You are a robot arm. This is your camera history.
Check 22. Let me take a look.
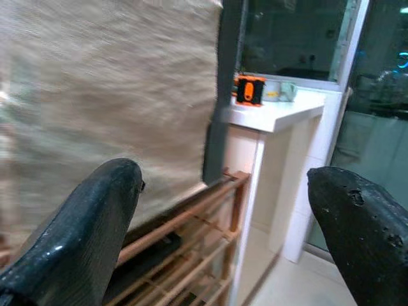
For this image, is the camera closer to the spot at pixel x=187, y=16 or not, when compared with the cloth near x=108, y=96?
no
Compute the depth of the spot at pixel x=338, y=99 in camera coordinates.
94 centimetres
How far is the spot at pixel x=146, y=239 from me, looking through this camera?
40 centimetres
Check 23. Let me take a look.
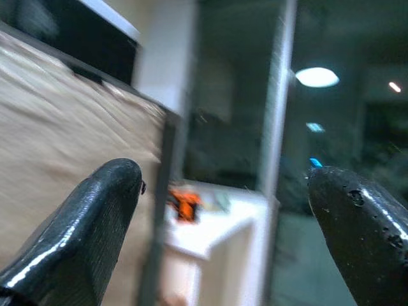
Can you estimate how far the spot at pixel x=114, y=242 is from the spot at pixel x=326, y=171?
7 centimetres
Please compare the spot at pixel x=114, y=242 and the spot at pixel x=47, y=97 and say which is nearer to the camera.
the spot at pixel x=114, y=242
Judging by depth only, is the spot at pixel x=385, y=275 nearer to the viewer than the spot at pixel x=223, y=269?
yes
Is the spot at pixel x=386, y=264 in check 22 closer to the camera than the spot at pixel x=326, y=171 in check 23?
yes
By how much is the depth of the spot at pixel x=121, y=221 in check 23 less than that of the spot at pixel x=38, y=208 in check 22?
19 centimetres
